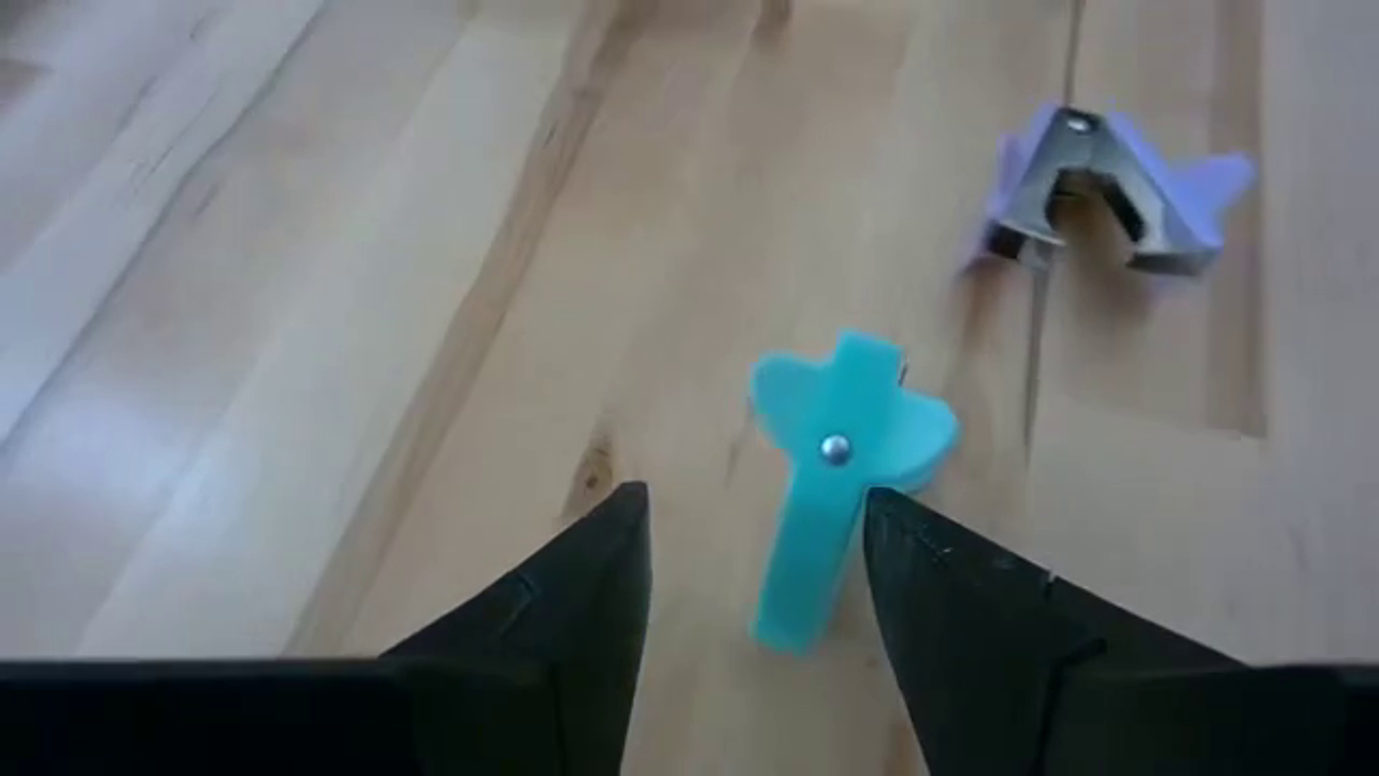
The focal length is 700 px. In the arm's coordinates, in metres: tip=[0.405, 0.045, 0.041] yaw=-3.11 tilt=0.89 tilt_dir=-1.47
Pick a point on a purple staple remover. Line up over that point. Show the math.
Purple staple remover: pixel (1080, 147)
Going straight down, the gripper lands at: (760, 545)
Gap right in the image ~ 0.076 m
Gap up in the image ~ 0.088 m
Image right, in the arm's axes = (cos(yaw), sin(yaw)) = (cos(-3.11), sin(-3.11)) = (-1.000, -0.032)
Image up, in the arm's axes = (-sin(yaw), cos(yaw)) = (0.032, -1.000)
Move = gap right * image right + gap up * image up = 0.076 * (-1.000, -0.032) + 0.088 * (0.032, -1.000) = (-0.073, -0.090) m
Goal = tip + move = (0.405, 0.045) + (-0.073, -0.090) = (0.332, -0.045) m
Length of the move = sqrt((-0.073)**2 + (-0.090)**2) = 0.116 m
Lined up before moving (within 0.02 m)? 0.116 >= 0.02, so no
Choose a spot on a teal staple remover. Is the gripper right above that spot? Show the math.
Teal staple remover: pixel (865, 434)
Going straight down, the gripper lands at: (760, 545)
Gap right in the image ~ 0.018 m
Gap up in the image ~ 0.015 m
Image right, in the arm's axes = (cos(yaw), sin(yaw)) = (cos(-3.11), sin(-3.11)) = (-1.000, -0.032)
Image up, in the arm's axes = (-sin(yaw), cos(yaw)) = (0.032, -1.000)
Move = gap right * image right + gap up * image up = 0.018 * (-1.000, -0.032) + 0.015 * (0.032, -1.000) = (-0.018, -0.016) m
Goal = tip + move = (0.405, 0.045) + (-0.018, -0.016) = (0.387, 0.029) m
Length of the move = sqrt((-0.018)**2 + (-0.016)**2) = 0.024 m
Lined up (within 0.02 m)? 0.024 >= 0.02, so no
